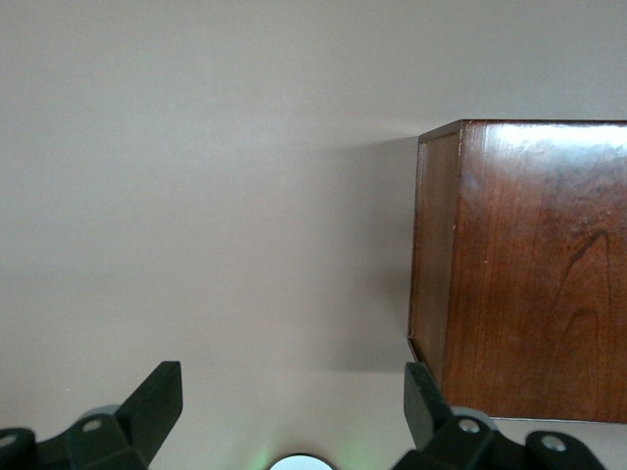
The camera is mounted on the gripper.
**Can you tell me which is farther away, the surface at column 18, row 392 or the surface at column 469, row 312?**
the surface at column 18, row 392

**Can you tell me which is farther away, the surface at column 288, row 437 or the surface at column 474, row 176?**
the surface at column 288, row 437

**The surface at column 355, row 166 is how far from the camera? I need it in centimeters.**
61.6 cm

**The surface at column 60, row 94 — depth? I need it in centimeters.**
61.8 cm

**Can you tell how far the surface at column 7, row 210 is from the camera? I need it in centimeters.**
65.9 cm

